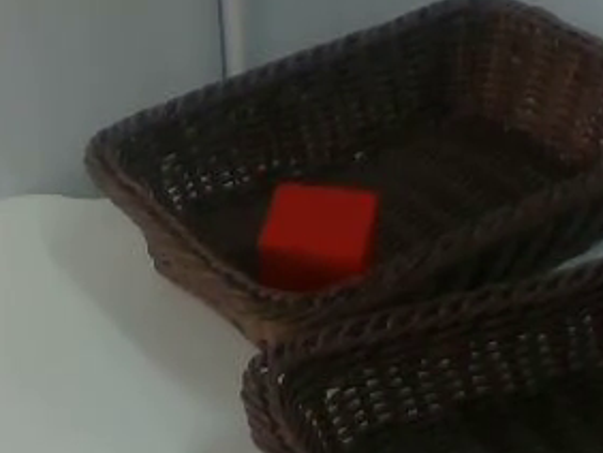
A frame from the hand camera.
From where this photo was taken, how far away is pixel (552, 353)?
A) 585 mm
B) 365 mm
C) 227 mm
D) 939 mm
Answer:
A
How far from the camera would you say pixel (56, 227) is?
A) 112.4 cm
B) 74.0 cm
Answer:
B
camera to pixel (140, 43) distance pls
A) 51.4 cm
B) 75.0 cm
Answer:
B
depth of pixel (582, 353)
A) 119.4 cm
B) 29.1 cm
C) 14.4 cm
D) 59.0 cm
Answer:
D
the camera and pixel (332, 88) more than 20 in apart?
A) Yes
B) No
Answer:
A
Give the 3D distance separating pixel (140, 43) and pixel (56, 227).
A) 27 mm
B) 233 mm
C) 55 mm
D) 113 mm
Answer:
D
